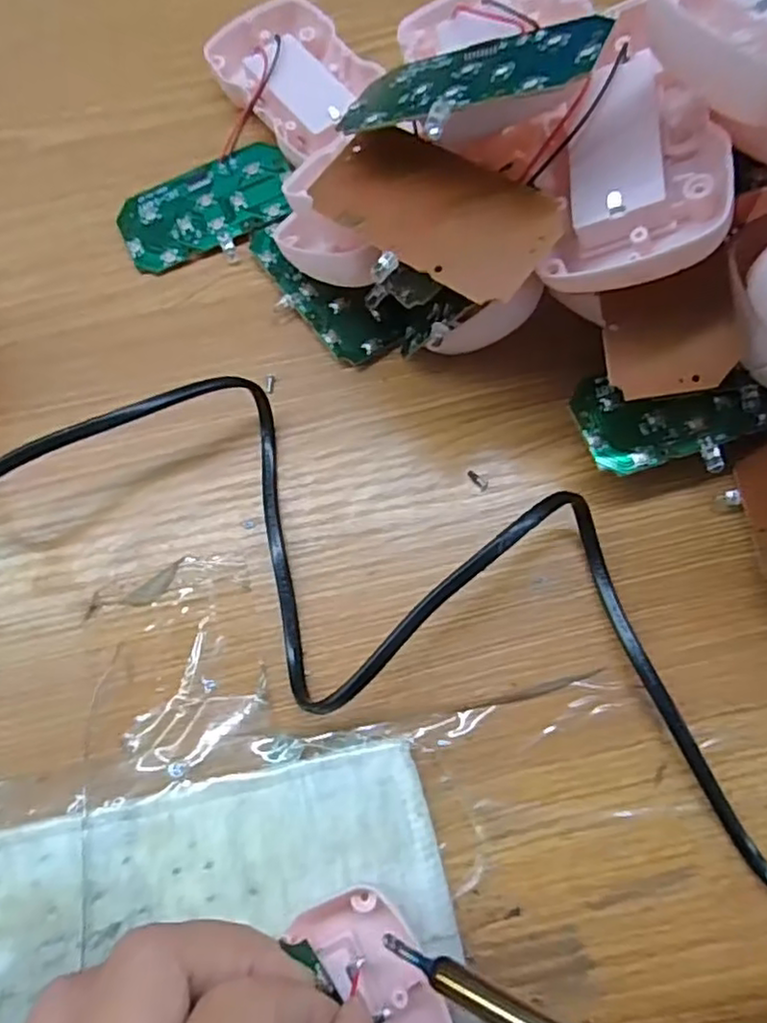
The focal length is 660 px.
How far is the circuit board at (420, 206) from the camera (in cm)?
19.2
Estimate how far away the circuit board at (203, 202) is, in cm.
27.2
